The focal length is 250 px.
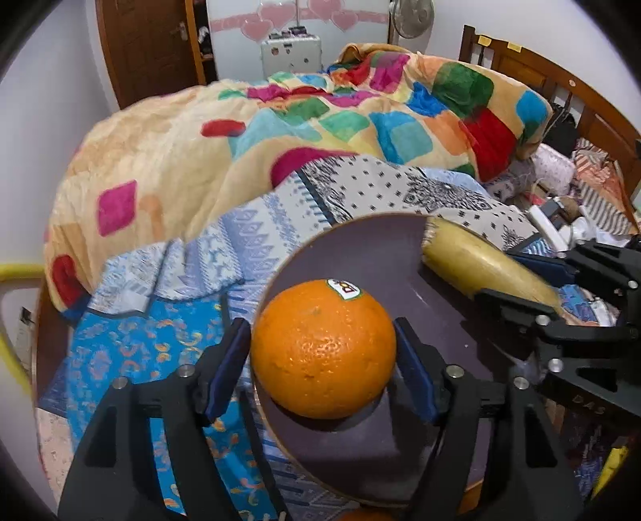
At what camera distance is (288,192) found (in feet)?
0.900

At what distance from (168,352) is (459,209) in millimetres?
273

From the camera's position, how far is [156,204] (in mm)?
286

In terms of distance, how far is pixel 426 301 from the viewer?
5.97 inches

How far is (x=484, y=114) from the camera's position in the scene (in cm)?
38.3

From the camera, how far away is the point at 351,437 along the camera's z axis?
103mm

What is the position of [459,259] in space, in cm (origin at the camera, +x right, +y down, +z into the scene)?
(8.3, 0.1, 13.2)

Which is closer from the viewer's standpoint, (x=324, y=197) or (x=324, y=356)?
(x=324, y=356)

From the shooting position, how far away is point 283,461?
3.96 inches

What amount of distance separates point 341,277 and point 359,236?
0.113 feet

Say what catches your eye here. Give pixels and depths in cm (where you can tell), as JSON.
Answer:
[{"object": "wooden headboard", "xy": [541, 76]}, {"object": "colourful blanket", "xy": [321, 120], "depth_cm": 39.8}, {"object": "orange", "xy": [323, 349], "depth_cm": 8.3}, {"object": "cob", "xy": [481, 261], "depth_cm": 12.4}, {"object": "dark purple plate", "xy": [373, 249], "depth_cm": 17.4}]

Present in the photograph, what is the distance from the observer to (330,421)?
109 mm

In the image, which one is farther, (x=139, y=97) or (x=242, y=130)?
(x=139, y=97)

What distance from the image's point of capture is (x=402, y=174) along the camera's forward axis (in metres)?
0.266

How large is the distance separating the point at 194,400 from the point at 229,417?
7.5cm

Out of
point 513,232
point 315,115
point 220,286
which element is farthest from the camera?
point 315,115

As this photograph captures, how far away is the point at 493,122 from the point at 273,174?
474 millimetres

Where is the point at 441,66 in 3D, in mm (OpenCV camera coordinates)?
(304, -484, 422)
